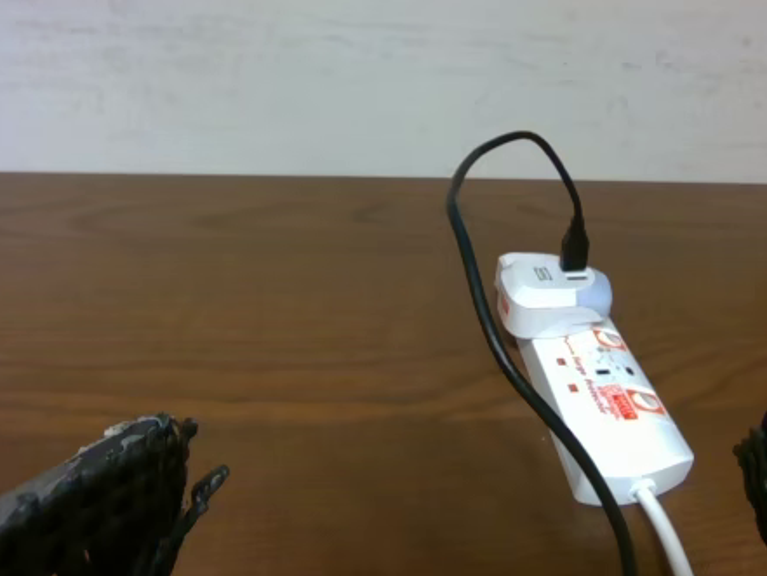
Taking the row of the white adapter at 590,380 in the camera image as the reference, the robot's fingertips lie below it.
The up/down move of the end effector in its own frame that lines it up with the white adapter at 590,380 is 0.127 m down.
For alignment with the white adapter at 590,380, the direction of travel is right.
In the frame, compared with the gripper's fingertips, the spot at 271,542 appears lower.
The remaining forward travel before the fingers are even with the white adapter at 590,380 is 0.198 m.
